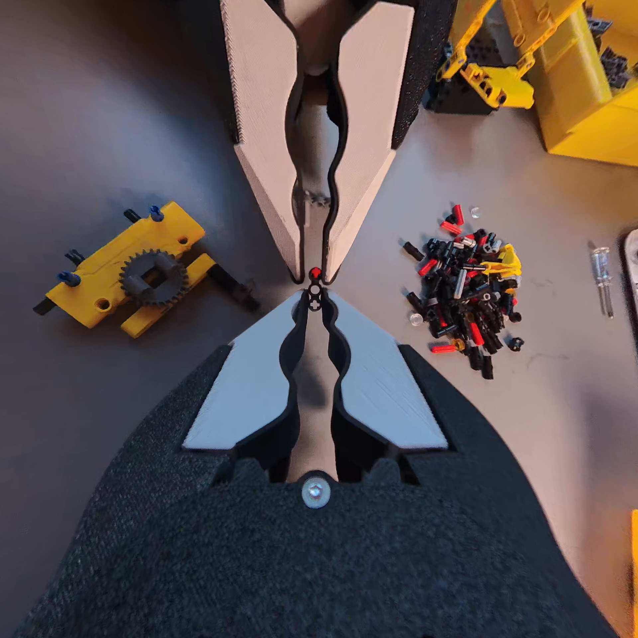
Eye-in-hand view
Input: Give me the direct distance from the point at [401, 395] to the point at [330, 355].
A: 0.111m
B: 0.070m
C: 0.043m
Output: C
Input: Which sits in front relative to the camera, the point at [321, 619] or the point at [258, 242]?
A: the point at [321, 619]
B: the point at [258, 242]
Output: A
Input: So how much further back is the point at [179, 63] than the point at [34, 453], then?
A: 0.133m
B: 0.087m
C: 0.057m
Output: C
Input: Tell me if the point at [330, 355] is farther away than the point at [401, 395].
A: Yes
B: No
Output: A
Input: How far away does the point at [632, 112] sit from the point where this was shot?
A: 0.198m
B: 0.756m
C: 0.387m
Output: A
